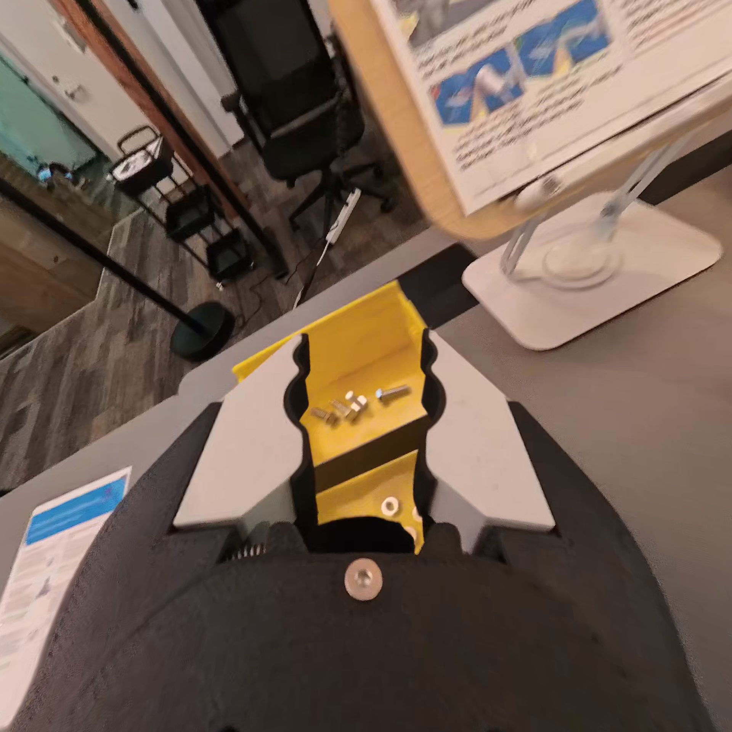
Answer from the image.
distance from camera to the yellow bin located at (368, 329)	14.3 in.
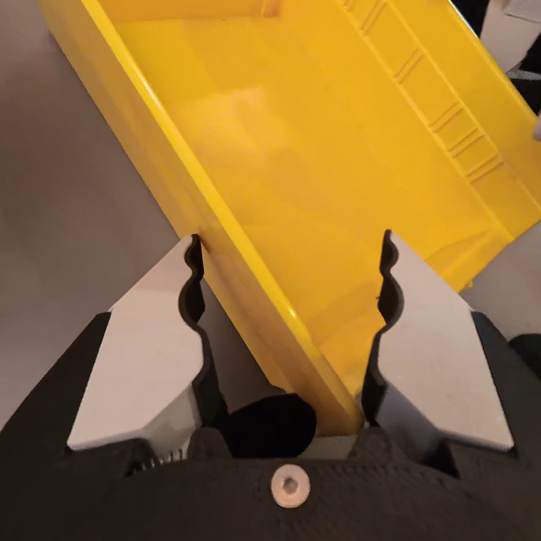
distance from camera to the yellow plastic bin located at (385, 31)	8.7 in.
